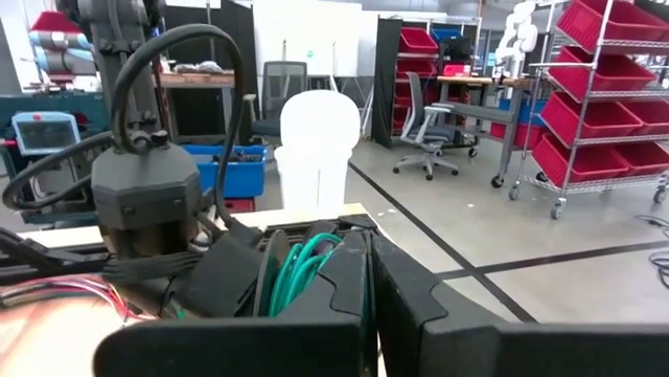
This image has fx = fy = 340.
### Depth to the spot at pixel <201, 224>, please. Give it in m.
Around 0.246 metres.

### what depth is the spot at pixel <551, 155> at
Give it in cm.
About 262.4 centimetres from the camera.

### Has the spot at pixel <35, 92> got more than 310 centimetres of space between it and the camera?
no

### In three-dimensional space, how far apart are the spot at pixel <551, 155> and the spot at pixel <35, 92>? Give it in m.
They're about 3.467 metres apart.

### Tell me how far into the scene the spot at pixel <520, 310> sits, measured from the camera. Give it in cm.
That's 158.3 centimetres.

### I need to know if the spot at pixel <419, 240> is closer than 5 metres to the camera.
yes

